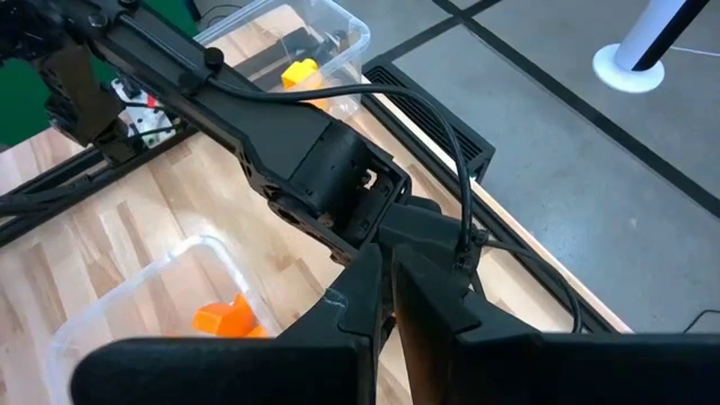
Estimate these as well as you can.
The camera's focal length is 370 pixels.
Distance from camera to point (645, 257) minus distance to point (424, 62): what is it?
About -0.50 metres
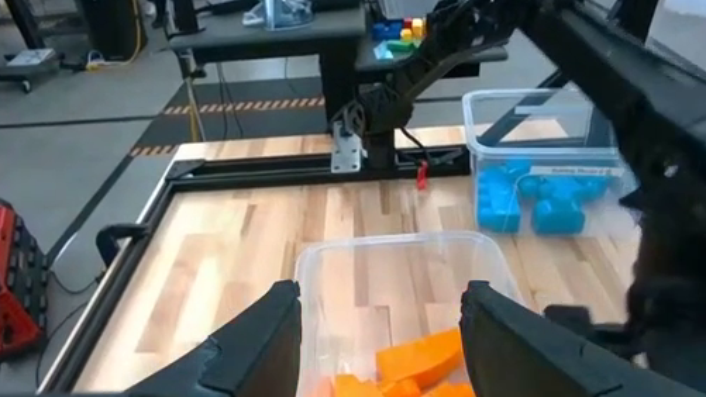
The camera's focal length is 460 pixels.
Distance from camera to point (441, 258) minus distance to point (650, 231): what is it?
About 0.12 metres
